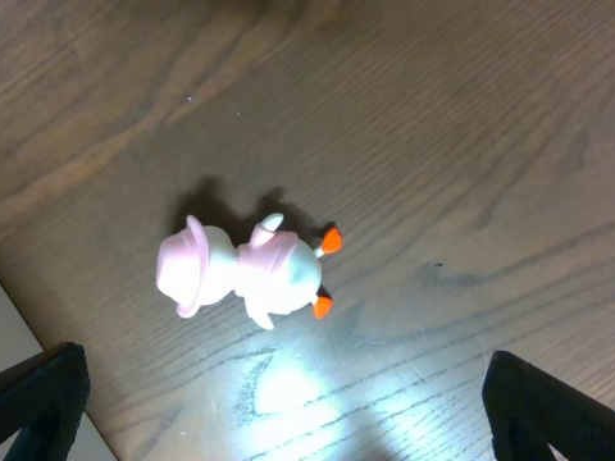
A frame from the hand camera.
Q: Length of the straight line joining the spot at pixel (x=449, y=240) and the spot at pixel (x=401, y=182)?
(1) 2.9 cm (2) 5.4 cm (3) 9.9 cm
A: 2
Q: How far does the spot at pixel (x=574, y=433) lie from the point of view of this shot?
(1) 0.7 cm (2) 6.9 cm (3) 1.5 cm (4) 3.2 cm
A: 2
Q: What's the distance to the spot at pixel (x=459, y=350) from the camera position?
(1) 49.8 cm (2) 79.0 cm (3) 19.8 cm (4) 31.4 cm
A: 4
Q: Depth estimate for the spot at pixel (x=104, y=419), please.
(1) 15.2 cm (2) 133.3 cm (3) 64.7 cm (4) 31.4 cm
A: 4
Q: Please tell me the depth of the spot at pixel (x=449, y=240) as seen from the camera.
(1) 30.3 cm (2) 64.6 cm (3) 137.6 cm
A: 1
Q: What's the depth to the spot at pixel (x=401, y=182)?
(1) 58.6 cm (2) 115.7 cm (3) 228.6 cm (4) 29.6 cm
A: 4
Q: How far off is the spot at pixel (x=605, y=199) from whoever took this picture?
(1) 30.2 cm (2) 52.3 cm
A: 1
